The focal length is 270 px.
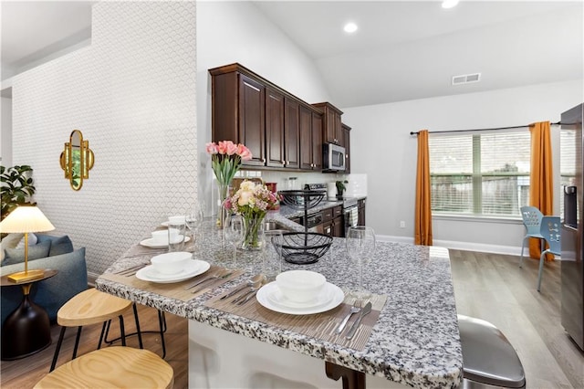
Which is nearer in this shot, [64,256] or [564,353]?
[564,353]

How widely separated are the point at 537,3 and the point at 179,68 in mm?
4301

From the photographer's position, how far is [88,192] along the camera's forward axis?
3.49 meters

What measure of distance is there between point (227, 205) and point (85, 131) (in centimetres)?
322

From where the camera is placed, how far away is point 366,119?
5738 mm

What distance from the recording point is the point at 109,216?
3.31 m

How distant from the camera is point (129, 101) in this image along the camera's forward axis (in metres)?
3.07

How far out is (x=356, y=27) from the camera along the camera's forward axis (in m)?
3.85

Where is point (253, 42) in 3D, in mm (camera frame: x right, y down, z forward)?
(-462, -1811, 3275)

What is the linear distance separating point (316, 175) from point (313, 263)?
3.91m

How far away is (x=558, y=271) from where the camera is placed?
3822 millimetres

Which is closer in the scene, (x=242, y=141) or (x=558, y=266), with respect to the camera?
(x=242, y=141)

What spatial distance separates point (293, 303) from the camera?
0.72 metres

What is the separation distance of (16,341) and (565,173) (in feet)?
14.9

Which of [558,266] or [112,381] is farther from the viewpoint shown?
[558,266]

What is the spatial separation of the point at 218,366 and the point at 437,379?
0.99 meters

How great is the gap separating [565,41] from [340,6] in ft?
10.6

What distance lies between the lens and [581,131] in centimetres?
196

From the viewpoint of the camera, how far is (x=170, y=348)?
2119 millimetres

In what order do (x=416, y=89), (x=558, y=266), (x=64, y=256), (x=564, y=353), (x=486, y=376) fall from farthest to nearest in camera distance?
(x=416, y=89), (x=558, y=266), (x=64, y=256), (x=564, y=353), (x=486, y=376)

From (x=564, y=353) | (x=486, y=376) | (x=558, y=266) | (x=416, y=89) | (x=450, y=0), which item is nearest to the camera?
(x=486, y=376)

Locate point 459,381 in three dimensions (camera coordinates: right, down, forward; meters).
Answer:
(0.30, 0.33, 0.49)

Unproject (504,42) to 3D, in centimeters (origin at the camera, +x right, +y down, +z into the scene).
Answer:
(307, -220, 398)
